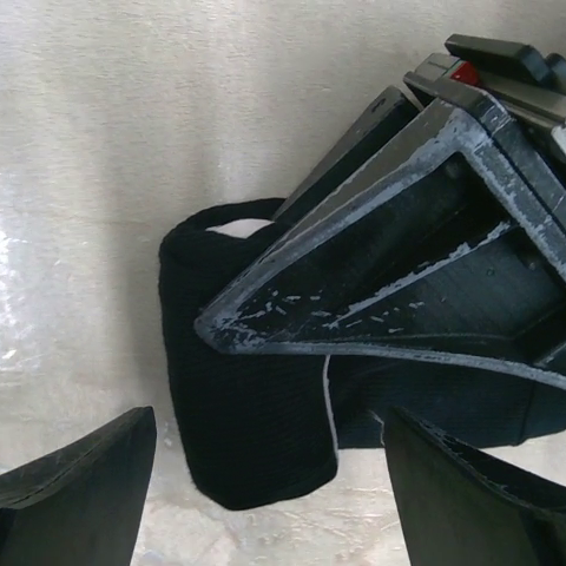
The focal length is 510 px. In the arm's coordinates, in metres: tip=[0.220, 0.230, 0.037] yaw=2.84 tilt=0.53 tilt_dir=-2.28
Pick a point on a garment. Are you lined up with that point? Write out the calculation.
Garment: at (269, 409)
Going straight down, the gripper lands at: (268, 415)
Gap right in the image ≈ 0.000 m
Gap up in the image ≈ 0.002 m
Image right, in the arm's axes = (cos(yaw), sin(yaw)) = (cos(2.84), sin(2.84)) = (-0.955, 0.297)
Image up, in the arm's axes = (-sin(yaw), cos(yaw)) = (-0.297, -0.955)
Move = gap right × image right + gap up × image up = 0.000 × (-0.955, 0.297) + 0.002 × (-0.297, -0.955) = (-0.001, -0.002) m
Target = tip + move = (0.220, 0.230) + (-0.001, -0.002) = (0.219, 0.228) m
Length of the move = √((-0.001)² + (-0.002)²) = 0.002 m
Lined up (within 0.02 m)? 0.002 < 0.02, so yes
